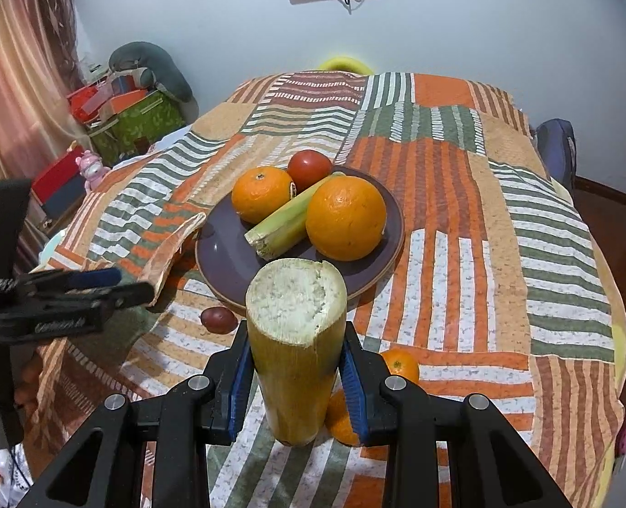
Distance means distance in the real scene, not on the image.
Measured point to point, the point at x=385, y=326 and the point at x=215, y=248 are 6.6in apart.
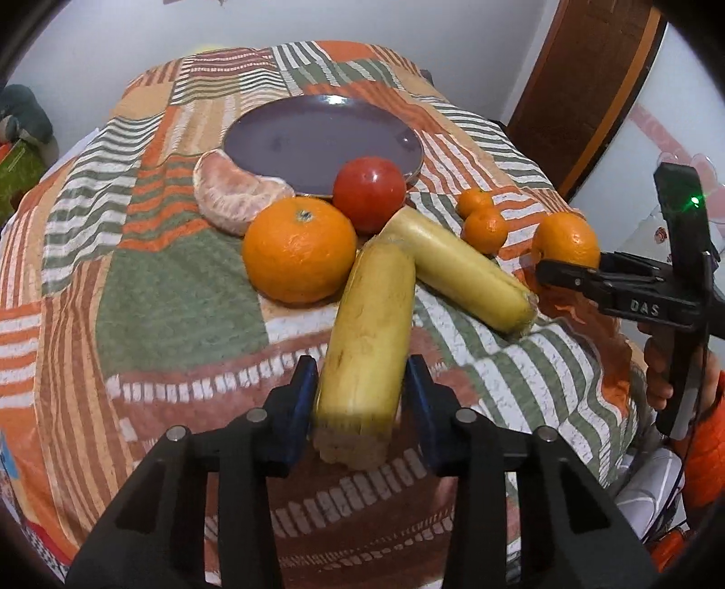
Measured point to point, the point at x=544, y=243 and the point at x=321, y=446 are 8.0in apart.
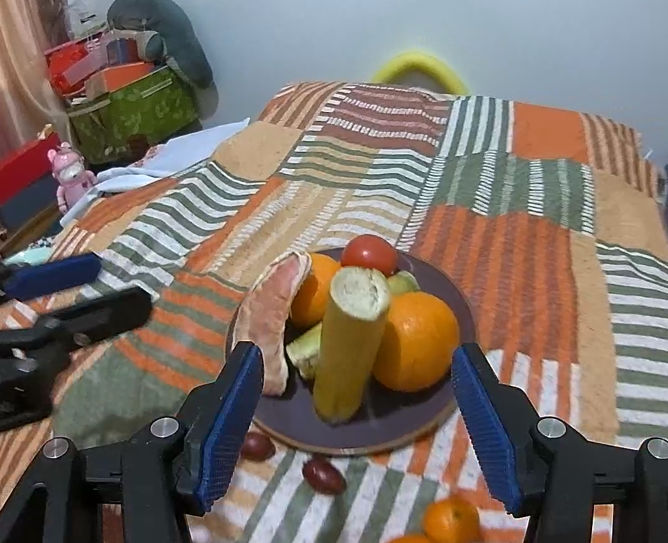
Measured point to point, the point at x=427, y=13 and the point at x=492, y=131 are 33.9in apart.
